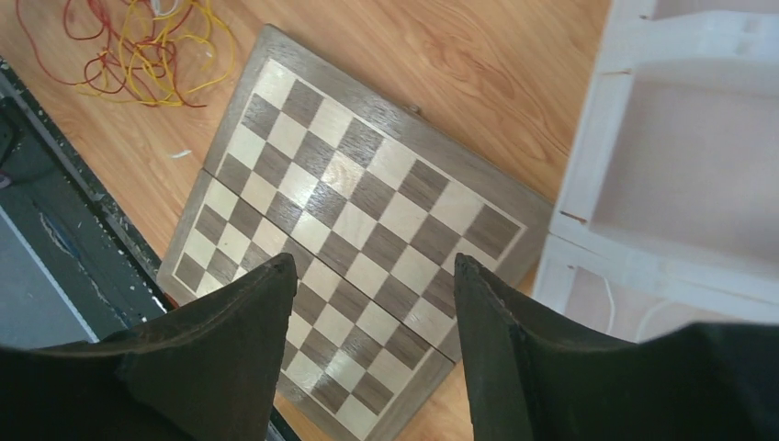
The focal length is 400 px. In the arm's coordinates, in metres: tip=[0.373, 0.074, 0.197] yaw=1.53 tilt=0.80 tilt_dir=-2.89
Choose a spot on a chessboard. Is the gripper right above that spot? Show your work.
Chessboard: pixel (349, 229)
Spot straight below the gripper: (441, 217)
Gap right in the picture ~ -0.078 m
Gap up in the picture ~ -0.012 m
Picture right, in the arm's axes = (cos(yaw), sin(yaw)) = (cos(1.53), sin(1.53)) = (0.041, 0.999)
Picture up, in the arm's axes = (-sin(yaw), cos(yaw)) = (-0.999, 0.041)
Move = gap right * picture right + gap up * picture up = -0.078 * (0.041, 0.999) + (-0.012) * (-0.999, 0.041) = (0.009, -0.078) m
Goal = tip + move = (0.373, 0.074) + (0.009, -0.078) = (0.382, -0.004) m
Length of the move = sqrt(0.009**2 + (-0.078)**2) = 0.079 m
Lined up (within 0.02 m)? 0.079 >= 0.02, so no
